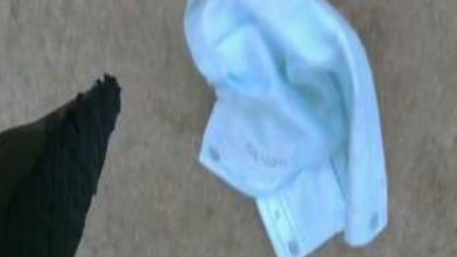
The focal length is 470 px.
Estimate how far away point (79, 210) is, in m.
0.101
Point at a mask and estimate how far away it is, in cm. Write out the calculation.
Location: (292, 125)
Opposite edges: (208, 123), (378, 103)
Span in pixels = √((378 − 208)² + (123 − 103)²) = 171 px
Actual span ≈ 8.5 cm
Depth = focal length × actual span / span in pixels = 470 × 8.5 / 171 = 23.4 cm
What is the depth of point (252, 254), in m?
0.257
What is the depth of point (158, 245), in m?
0.253
